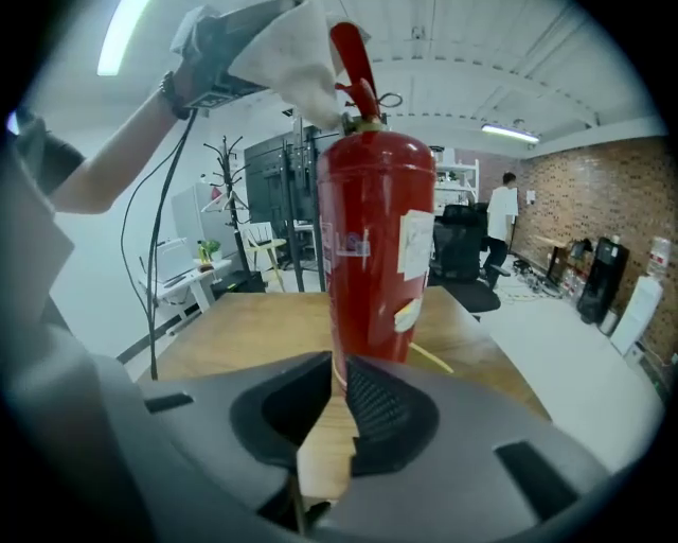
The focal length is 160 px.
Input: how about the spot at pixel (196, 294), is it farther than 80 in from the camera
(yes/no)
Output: no
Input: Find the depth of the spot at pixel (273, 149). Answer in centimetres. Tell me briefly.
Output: The depth of the spot at pixel (273, 149) is 100.6 cm.
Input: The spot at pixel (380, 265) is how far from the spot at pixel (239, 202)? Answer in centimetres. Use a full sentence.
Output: The distance of the spot at pixel (239, 202) from the spot at pixel (380, 265) is about 142.4 cm.
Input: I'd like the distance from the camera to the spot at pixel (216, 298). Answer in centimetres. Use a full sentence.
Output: The spot at pixel (216, 298) has a depth from the camera of 141.4 cm.
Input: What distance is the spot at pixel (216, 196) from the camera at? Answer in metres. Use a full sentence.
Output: The distance from the camera to the spot at pixel (216, 196) is 1.384 m.
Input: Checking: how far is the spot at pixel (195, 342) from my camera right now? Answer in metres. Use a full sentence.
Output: From the lens, the spot at pixel (195, 342) is about 0.388 m away.
